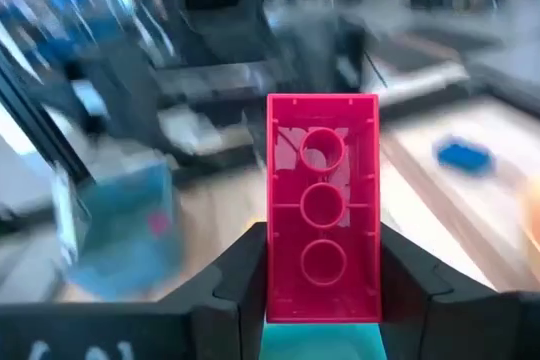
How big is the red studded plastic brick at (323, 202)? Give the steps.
True size ≈ 6.5 cm
Opposite edges: (323, 95), (323, 322)
Size in pixels = 322 - 95 = 227 px
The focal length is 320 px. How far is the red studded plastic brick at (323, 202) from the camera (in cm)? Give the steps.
Distance from the camera = focal length * true size / size in pixels = 320 * 6.5 / 227 = 9.2 cm
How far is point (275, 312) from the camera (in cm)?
9.2
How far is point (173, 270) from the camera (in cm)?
40.1
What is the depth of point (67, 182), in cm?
51.4
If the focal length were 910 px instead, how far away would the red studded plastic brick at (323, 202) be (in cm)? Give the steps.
Distance from the camera = focal length * true size / size in pixels = 910 * 6.5 / 227 = 26.1 cm
